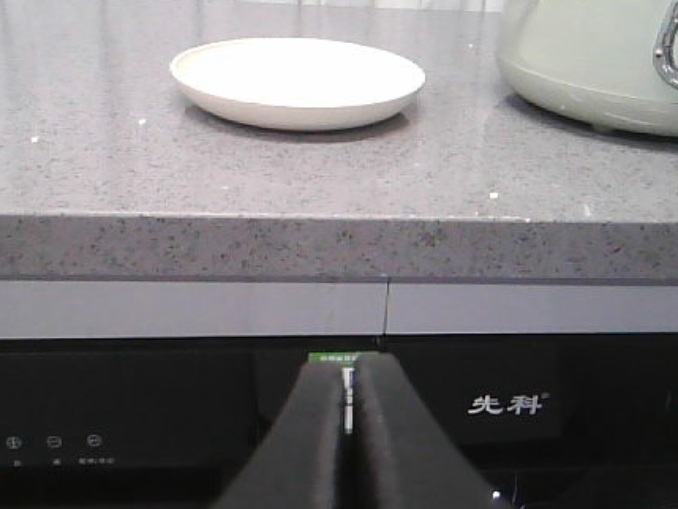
Given the spot at pixel <160, 245> and the spot at pixel <370, 106>, return the one closer to the camera.

The spot at pixel <160, 245>

Which sits further from the lens, the spot at pixel <114, 8> or the spot at pixel <236, 51>?

The spot at pixel <114, 8>

Need the farther of the spot at pixel <364, 27> and the spot at pixel <506, 343> from the camera.

The spot at pixel <364, 27>

Depth of the spot at pixel <356, 362> from the viewer?

11.2 centimetres

